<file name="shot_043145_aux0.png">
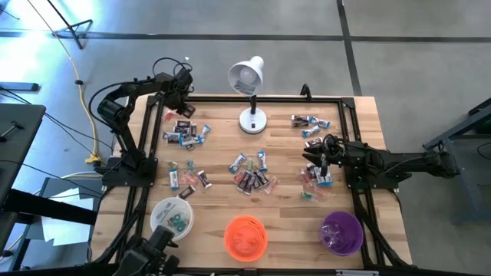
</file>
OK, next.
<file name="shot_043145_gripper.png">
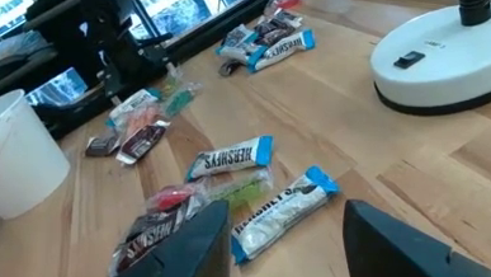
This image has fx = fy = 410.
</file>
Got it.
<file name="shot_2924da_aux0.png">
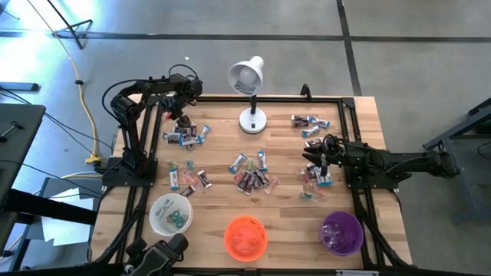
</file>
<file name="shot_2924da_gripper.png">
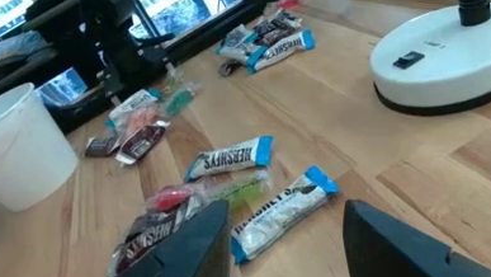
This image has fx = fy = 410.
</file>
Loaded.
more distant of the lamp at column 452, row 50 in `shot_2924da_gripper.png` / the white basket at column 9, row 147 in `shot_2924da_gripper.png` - The white basket.
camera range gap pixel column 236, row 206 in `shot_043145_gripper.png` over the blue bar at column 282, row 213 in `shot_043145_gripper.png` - 5 cm.
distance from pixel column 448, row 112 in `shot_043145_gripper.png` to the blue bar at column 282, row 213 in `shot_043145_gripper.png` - 15 cm.
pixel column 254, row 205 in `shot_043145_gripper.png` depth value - 33 cm.
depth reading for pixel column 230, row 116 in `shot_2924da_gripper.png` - 48 cm.
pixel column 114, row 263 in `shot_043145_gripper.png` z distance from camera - 35 cm.
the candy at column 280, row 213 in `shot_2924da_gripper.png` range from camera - 29 cm.
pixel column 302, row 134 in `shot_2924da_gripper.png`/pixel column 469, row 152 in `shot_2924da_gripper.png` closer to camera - Pixel column 469, row 152 in `shot_2924da_gripper.png`.
